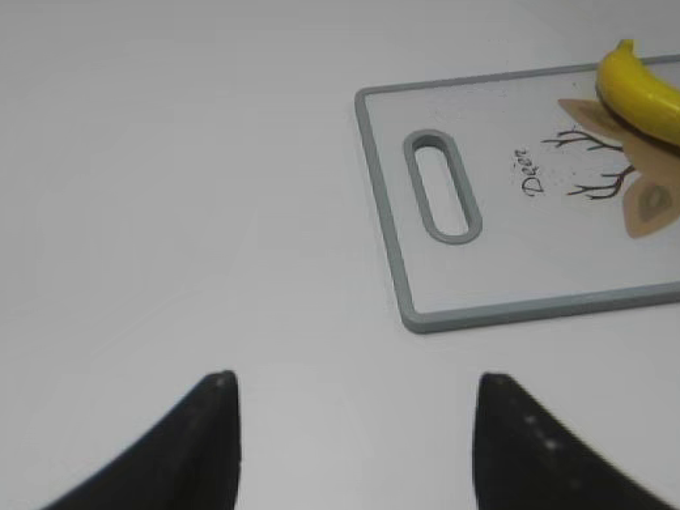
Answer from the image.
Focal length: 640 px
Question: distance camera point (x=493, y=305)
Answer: Roughly 38.5 cm from the viewpoint.

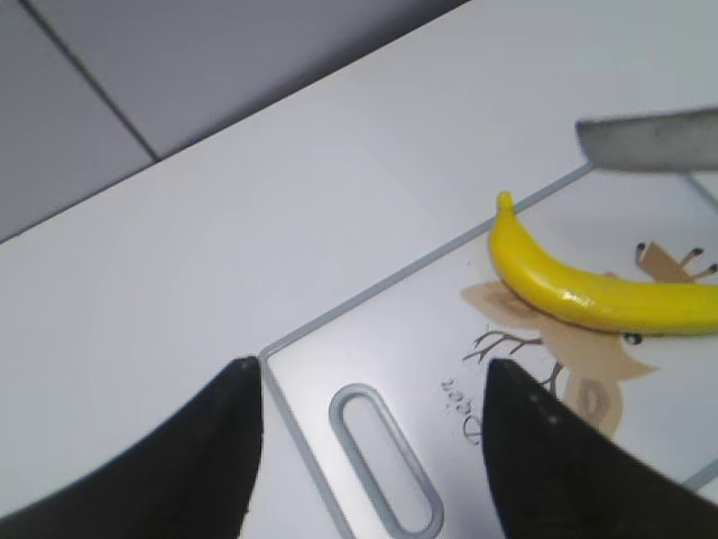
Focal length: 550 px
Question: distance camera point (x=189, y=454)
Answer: Roughly 8.0 cm from the viewpoint.

